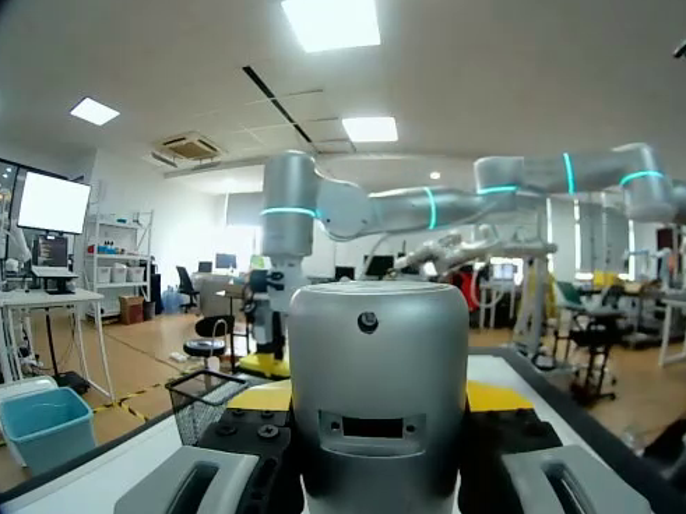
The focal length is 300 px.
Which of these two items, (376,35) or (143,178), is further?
(143,178)

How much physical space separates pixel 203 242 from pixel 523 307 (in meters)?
5.608

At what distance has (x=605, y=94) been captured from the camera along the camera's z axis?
5.143ft

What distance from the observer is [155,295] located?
4381 mm

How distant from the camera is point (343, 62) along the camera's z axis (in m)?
2.063

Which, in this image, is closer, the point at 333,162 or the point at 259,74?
the point at 259,74

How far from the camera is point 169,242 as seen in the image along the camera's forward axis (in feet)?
15.895

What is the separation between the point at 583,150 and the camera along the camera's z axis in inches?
107.23

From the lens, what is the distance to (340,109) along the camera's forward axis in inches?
114.51

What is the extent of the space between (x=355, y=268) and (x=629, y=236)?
4.861 m

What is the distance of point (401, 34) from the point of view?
165.7 cm

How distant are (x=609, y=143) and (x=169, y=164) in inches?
253.07

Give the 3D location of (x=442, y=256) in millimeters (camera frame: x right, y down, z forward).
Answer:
(598, -4, 1723)

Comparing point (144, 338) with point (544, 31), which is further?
point (144, 338)

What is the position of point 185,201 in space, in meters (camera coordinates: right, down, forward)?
(-3.120, -1.052, 5.143)

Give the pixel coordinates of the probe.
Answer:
(379, 373)

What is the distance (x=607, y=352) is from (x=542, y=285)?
798 millimetres

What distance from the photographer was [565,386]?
156.2 centimetres
